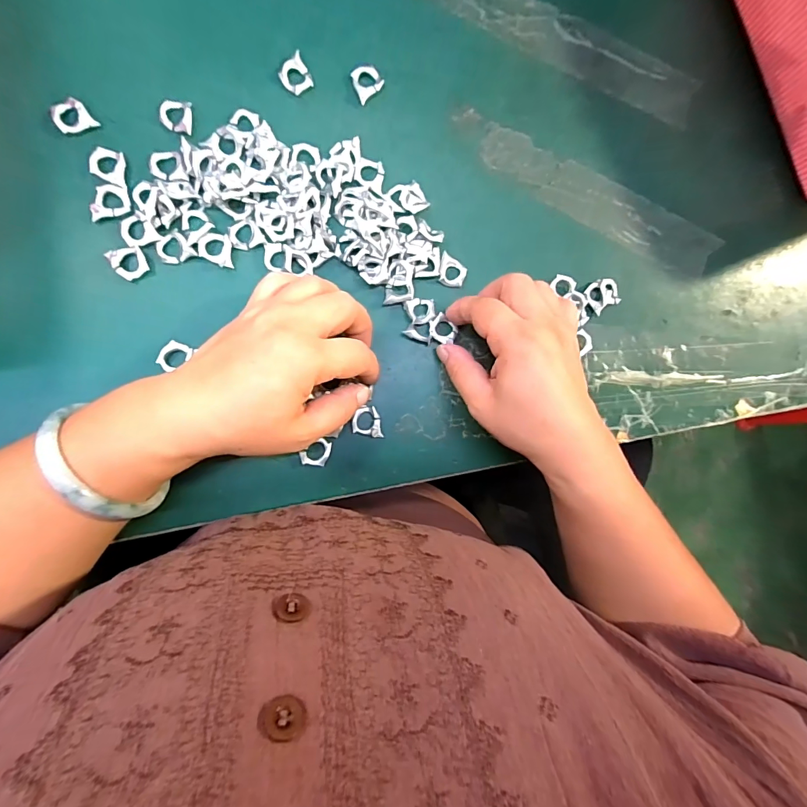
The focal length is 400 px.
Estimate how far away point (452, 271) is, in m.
0.283
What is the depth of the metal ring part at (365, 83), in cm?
27.9
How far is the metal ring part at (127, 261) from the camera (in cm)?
25.3
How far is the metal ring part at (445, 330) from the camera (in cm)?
28.2
